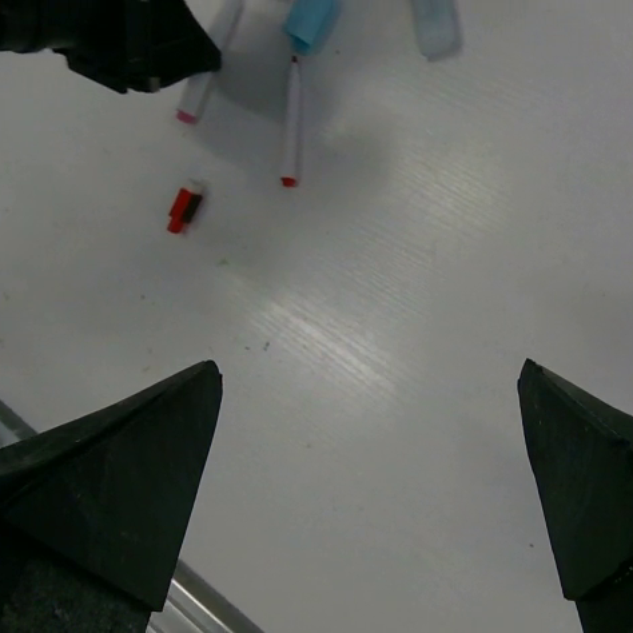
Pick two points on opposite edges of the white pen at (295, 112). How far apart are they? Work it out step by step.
True size ≈ 8.3 cm
Edge pixels: (289, 186), (299, 65)
Size in pixels = √((299 − 289)² + (186 − 65)²) = 121 px
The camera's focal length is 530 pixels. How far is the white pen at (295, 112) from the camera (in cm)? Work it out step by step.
Depth = focal length × true size / size in pixels = 530 × 8.3 / 121 = 36.4 cm
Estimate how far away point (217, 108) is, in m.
0.378
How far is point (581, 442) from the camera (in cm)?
10.1
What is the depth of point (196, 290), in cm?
38.6
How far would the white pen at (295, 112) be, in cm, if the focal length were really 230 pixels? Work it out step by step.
Depth = focal length × true size / size in pixels = 230 × 8.3 / 121 = 15.8 cm
